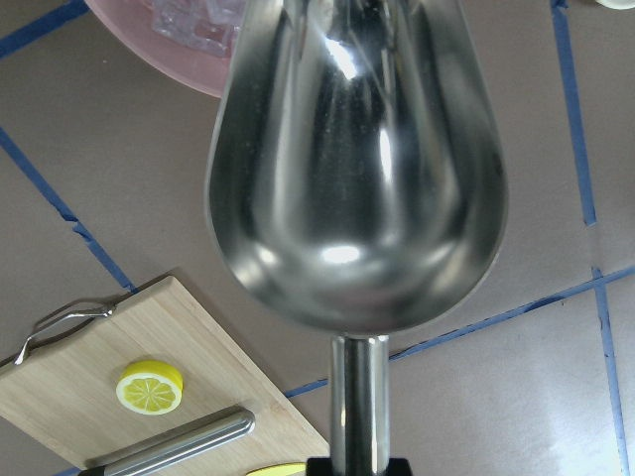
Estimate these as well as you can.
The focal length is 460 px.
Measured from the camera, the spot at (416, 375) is 0.49 m away.
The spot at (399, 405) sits 0.52 m from the camera.
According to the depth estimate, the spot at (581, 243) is 0.42 m from the camera.
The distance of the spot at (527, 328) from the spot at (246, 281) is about 0.44 m.
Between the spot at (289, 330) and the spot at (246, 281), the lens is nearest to the spot at (246, 281).
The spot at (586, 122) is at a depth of 0.36 m.
